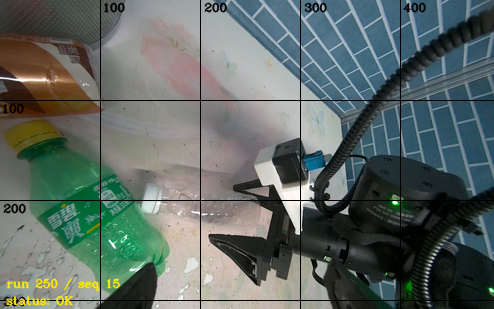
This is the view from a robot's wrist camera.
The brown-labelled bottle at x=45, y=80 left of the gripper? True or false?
True.

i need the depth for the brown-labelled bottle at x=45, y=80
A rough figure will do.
It's 0.14 m away.

